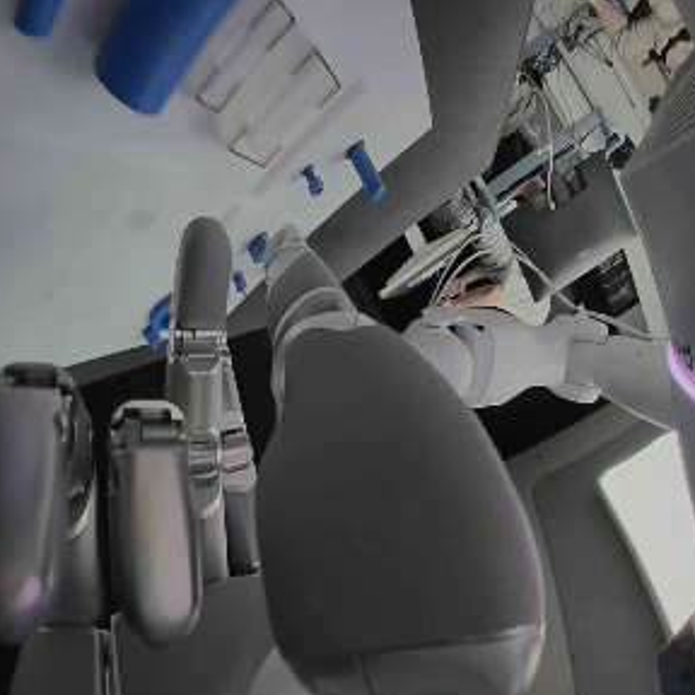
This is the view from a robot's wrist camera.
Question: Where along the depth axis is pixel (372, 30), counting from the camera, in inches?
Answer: The depth is 6.9 inches.

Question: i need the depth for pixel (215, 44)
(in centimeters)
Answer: I'd estimate 12.0 centimeters.

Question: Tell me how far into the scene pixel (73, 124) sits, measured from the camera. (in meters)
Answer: About 0.098 meters.

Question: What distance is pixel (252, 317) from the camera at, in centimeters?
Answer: 59.8 centimeters or so.

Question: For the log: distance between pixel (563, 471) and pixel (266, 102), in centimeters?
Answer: 327.8 centimeters or so.

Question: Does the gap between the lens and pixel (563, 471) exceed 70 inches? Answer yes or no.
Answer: Yes.

